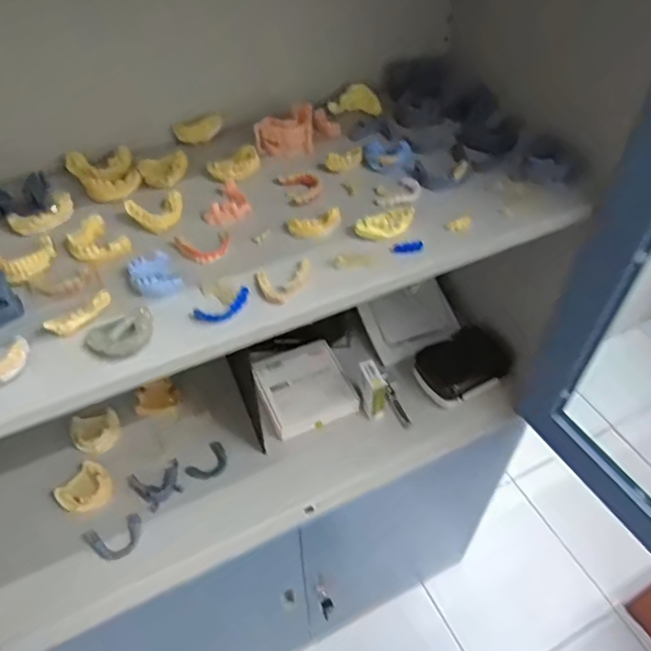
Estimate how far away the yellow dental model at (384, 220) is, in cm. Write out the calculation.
Edge pixels: (353, 230), (415, 212)
Physical size ≈ 7.0 cm
Size in the image = √((415 - 353)² + (230 - 212)²) = 65 px
Focal length ≈ 560 px
Depth = focal length · physical size / size in the image = 560 · 7.0 / 65 = 60.3 cm
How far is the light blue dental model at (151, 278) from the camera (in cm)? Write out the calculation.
Edge pixels: (126, 276), (181, 276)
Physical size ≈ 5.5 cm
Size in the image = 181 - 126 = 55 px
Depth = focal length · physical size / size in the image = 560 · 5.5 / 55 = 56.0 cm
